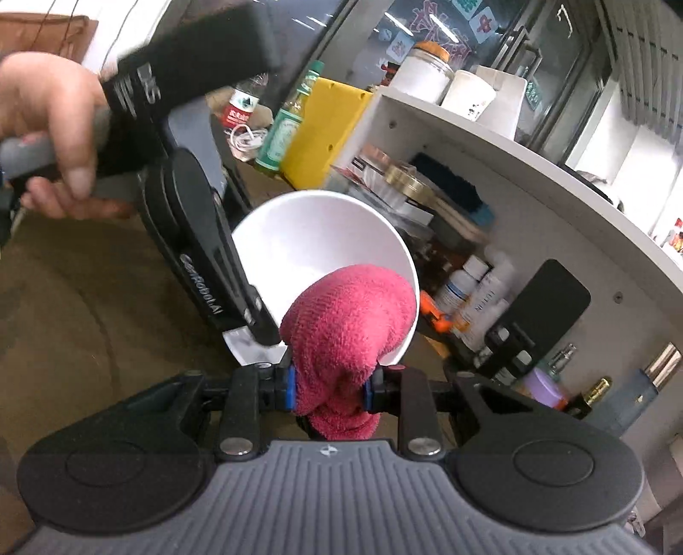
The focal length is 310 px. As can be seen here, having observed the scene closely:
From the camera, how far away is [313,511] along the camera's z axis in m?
0.041

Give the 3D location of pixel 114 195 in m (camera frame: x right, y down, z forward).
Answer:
(-0.110, -0.043, 0.131)

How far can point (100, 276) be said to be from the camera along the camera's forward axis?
177 millimetres

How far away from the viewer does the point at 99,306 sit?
16.0 centimetres

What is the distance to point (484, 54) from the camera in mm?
1157

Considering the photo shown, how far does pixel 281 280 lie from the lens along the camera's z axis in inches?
8.46

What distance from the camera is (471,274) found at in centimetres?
41.4

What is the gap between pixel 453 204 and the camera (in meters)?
0.457

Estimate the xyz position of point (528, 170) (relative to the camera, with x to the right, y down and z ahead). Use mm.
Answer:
(217, -120, 285)

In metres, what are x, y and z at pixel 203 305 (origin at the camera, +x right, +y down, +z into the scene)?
(-0.058, 0.012, 0.139)

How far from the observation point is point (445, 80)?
0.405 meters

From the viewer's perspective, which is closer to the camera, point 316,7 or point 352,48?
point 316,7

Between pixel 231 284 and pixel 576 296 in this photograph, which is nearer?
pixel 231 284

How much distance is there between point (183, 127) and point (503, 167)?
1.361 ft

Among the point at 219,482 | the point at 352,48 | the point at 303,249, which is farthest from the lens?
the point at 352,48

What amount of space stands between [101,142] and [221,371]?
145 millimetres

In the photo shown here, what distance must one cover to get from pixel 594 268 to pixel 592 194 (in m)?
0.188

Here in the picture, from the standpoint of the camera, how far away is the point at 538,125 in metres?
1.651

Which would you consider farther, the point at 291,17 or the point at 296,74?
the point at 296,74

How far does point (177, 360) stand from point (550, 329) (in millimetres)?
327

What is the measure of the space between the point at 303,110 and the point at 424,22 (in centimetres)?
97.8

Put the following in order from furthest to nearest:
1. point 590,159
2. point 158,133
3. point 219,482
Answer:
point 590,159
point 158,133
point 219,482

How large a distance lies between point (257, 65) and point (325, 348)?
0.342 ft
